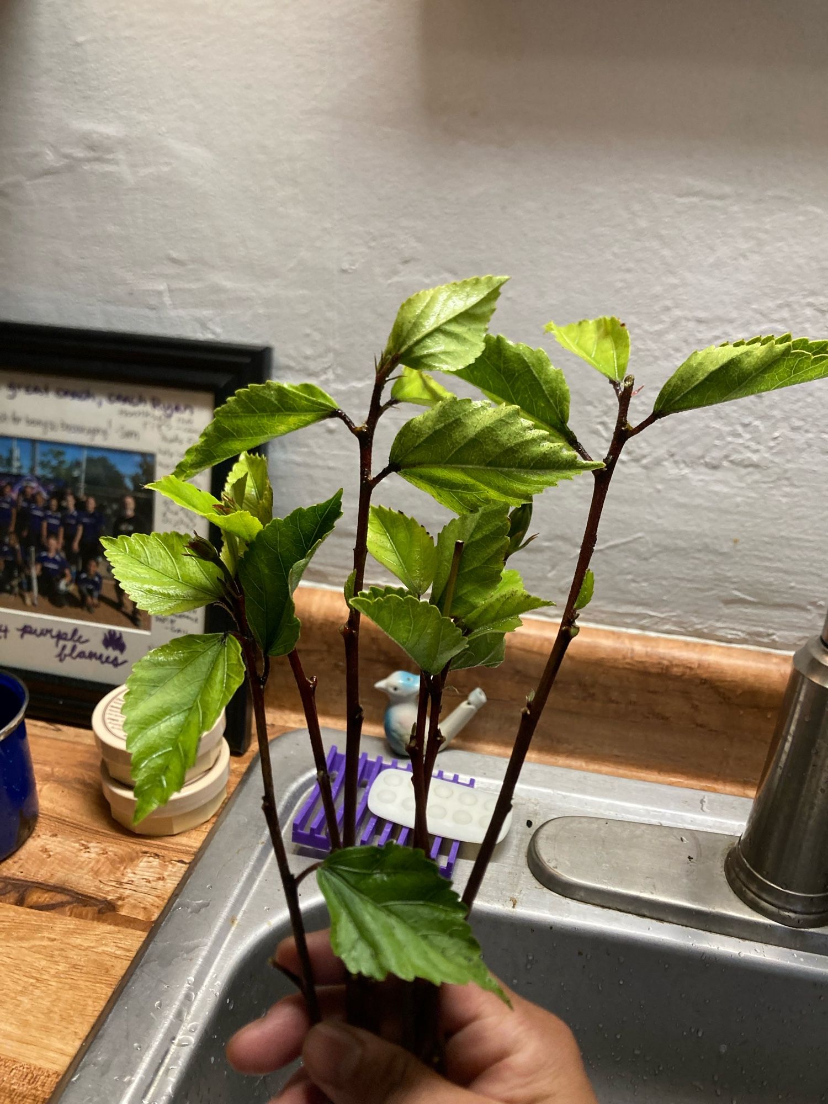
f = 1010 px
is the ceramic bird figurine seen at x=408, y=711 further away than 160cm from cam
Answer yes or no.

no

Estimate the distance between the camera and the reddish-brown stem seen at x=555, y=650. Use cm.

37.3cm

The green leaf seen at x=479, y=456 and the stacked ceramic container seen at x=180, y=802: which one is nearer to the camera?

the green leaf

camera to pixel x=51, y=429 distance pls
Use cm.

67.8cm

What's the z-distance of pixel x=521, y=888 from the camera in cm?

58.8cm

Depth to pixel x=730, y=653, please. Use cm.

66.4cm

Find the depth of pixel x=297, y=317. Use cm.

63.4cm

